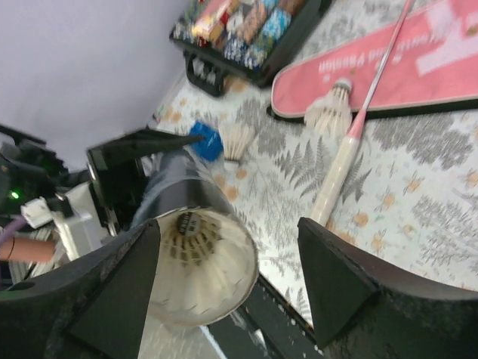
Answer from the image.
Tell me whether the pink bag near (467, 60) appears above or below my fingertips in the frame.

above

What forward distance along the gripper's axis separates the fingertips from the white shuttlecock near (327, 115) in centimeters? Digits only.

28.9

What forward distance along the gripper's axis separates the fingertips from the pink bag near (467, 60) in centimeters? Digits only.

29.1

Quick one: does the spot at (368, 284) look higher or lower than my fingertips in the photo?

lower

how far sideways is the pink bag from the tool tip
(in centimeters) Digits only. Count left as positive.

-29.4

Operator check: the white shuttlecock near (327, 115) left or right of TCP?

right

